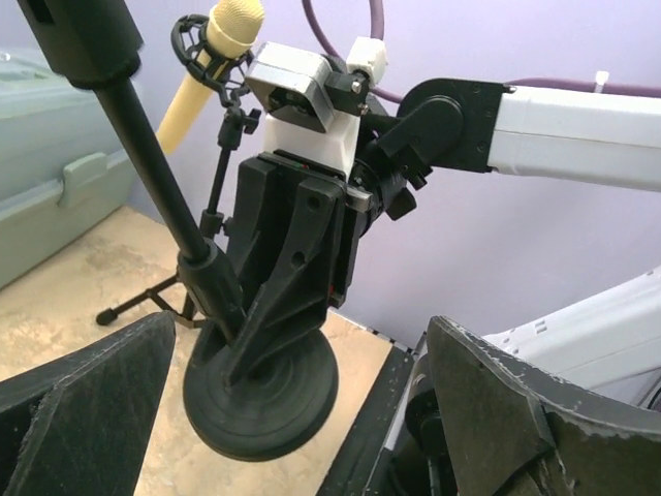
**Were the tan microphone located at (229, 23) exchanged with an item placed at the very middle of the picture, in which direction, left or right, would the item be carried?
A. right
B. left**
B. left

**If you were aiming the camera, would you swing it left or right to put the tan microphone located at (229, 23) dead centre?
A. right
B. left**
B. left

